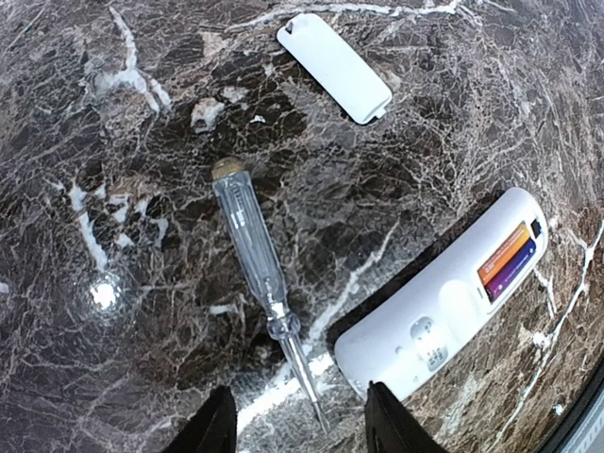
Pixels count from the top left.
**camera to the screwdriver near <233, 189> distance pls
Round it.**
Roughly 12 cm.

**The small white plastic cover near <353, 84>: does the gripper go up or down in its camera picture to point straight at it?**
Up.

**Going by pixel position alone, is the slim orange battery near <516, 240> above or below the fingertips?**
Above.

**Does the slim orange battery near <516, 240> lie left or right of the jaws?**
Right.

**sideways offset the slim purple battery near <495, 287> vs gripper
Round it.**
10 cm to the right.

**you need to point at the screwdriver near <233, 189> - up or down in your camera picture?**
Up.

